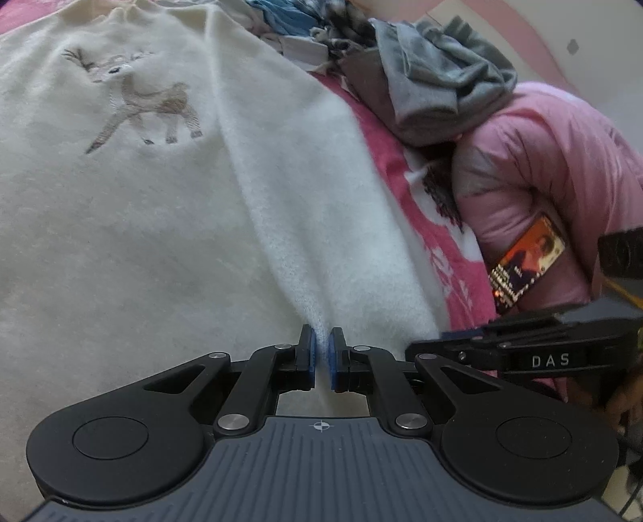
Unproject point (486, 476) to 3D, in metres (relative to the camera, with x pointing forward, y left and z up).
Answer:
(0.039, -0.030, -0.040)

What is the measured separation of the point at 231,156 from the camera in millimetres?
201

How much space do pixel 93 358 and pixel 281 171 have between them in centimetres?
17.6

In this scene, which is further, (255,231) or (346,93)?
(346,93)

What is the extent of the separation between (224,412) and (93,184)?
0.16 m

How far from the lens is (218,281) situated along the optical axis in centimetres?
16.5

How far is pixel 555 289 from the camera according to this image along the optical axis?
0.37 m

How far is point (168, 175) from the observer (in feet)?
0.56

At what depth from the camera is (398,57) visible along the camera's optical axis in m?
0.37

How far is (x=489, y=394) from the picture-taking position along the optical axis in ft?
0.21

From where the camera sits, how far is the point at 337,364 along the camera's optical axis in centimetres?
10.4

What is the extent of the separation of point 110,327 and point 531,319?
0.866 feet

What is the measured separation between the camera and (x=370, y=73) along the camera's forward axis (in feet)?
1.29

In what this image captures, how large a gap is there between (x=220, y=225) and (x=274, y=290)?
5.3 cm

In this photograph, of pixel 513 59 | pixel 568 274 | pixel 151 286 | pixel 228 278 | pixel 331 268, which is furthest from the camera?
pixel 513 59

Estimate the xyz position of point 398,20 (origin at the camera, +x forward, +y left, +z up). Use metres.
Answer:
(1.063, -0.360, 1.169)

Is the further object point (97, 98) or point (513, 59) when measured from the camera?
point (513, 59)

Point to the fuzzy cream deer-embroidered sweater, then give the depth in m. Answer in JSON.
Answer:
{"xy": [169, 225], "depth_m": 0.161}
